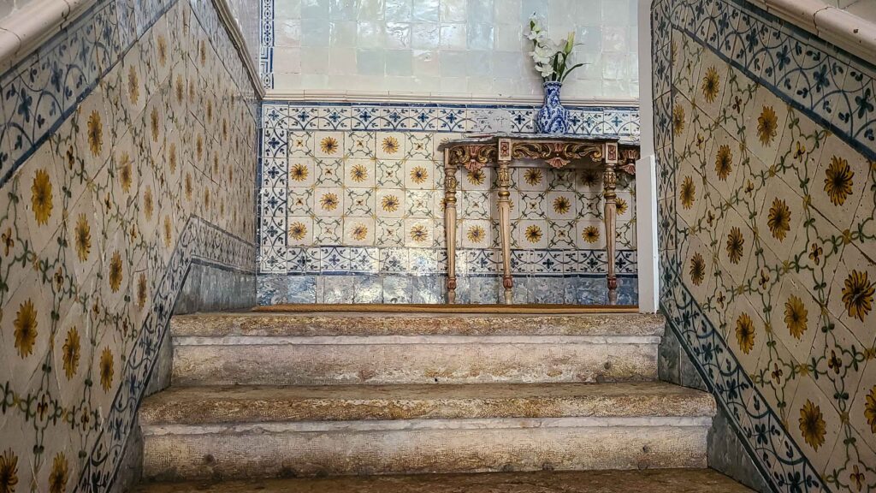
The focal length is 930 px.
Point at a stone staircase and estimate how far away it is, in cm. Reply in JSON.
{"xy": [420, 406], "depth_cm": 223.3}
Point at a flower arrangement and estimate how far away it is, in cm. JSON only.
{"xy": [550, 54], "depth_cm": 472.1}
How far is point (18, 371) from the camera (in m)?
1.694
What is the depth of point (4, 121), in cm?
164.4
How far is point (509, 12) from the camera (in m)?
4.858
